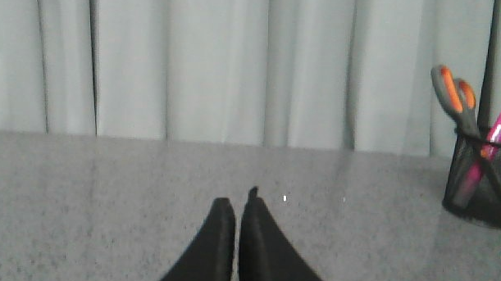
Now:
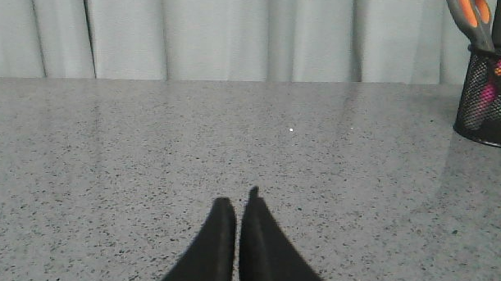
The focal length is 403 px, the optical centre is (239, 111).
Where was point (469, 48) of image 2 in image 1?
[455, 130]
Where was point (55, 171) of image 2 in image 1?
[52, 233]
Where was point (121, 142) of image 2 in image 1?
[118, 204]
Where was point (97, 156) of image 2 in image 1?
[94, 219]
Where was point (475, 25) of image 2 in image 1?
[460, 111]
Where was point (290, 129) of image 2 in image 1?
[284, 198]
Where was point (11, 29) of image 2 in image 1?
[20, 86]
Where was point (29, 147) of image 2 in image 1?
[27, 206]
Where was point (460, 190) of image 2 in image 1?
[447, 270]
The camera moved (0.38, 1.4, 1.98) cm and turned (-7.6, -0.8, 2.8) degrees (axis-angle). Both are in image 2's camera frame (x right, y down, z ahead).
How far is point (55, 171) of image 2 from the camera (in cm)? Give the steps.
Match in image 1: (52, 233)
Lens distortion: small
Corrected for the turn = (52, 233) rotated by (7.6, 0.8, -2.8) degrees = (69, 184)
Disparity in x = 69 - 55 = 14 px
Pixels from centre = 69 - 239 = -170 px
Depth = (focal length · move right - pixels from centre · move ahead) / disparity = (403 · 0.38 - (-170) · 1.98) / 14 = (153.14 - (-336.6)) / 14 = 489.74 / 14 = 35.0 cm
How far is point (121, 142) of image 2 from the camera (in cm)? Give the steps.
Match in image 1: (118, 204)
Lens distortion: small
Corrected for the turn = (118, 204) rotated by (7.6, 0.8, -2.8) degrees = (130, 154)
Disparity in y = 154 - 142 = 12 px
Pixels from centre = 154 - 111 = 43 px
Depth = (focal length · move down - pixels from centre · move ahead) / disparity = (403 · 1.4 - 43 · 1.98) / 12 = (564.2 - 85.14) / 12 = 479.06 / 12 = 39.9 cm
